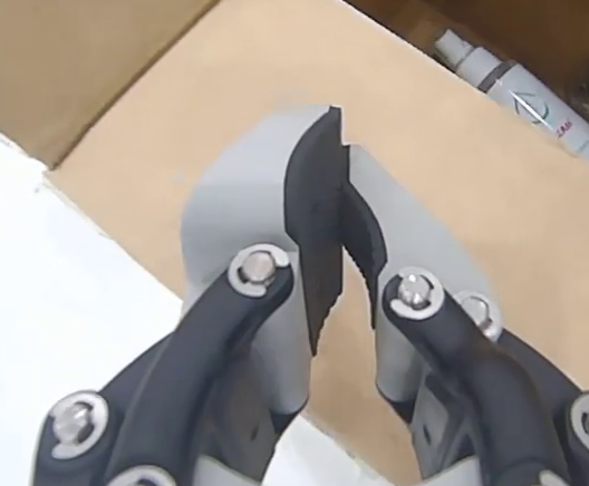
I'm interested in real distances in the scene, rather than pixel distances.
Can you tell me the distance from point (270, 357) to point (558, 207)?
0.12m

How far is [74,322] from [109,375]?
0.131 feet

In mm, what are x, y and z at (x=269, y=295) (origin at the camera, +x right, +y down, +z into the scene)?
(-4, 8, 90)

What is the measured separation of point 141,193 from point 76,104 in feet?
0.14

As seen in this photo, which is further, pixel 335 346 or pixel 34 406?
pixel 34 406

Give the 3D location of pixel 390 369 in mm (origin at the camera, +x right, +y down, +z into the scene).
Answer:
(17, 22, 95)

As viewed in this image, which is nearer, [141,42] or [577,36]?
[141,42]

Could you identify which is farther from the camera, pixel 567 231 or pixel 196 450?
pixel 567 231

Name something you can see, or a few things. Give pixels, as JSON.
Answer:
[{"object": "white cylindrical bottle", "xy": [531, 106]}]

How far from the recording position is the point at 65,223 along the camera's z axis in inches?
14.17

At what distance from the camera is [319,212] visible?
0.11m

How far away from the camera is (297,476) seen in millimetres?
314

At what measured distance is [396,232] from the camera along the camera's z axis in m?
0.10

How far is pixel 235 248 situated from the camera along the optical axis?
0.324 feet

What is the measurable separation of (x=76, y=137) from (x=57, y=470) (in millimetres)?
144

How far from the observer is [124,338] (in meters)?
0.34

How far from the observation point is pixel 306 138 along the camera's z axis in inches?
4.14

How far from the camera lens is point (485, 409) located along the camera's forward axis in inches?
2.91
